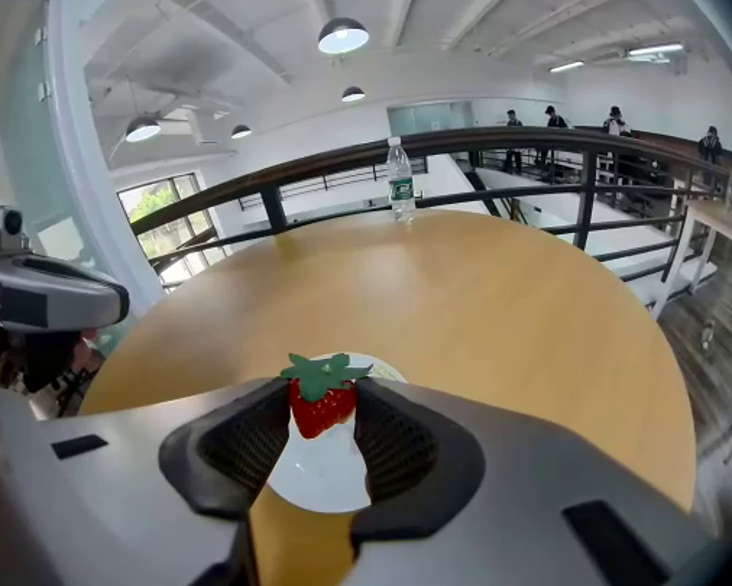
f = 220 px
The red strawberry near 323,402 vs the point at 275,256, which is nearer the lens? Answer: The red strawberry near 323,402.
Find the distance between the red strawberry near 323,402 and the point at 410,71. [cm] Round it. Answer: About 706 centimetres.
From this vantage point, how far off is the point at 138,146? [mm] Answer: About 2202 millimetres.
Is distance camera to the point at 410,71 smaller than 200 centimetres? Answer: No.
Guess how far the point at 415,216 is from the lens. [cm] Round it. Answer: About 64 centimetres.
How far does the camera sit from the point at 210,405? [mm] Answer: About 59 millimetres.
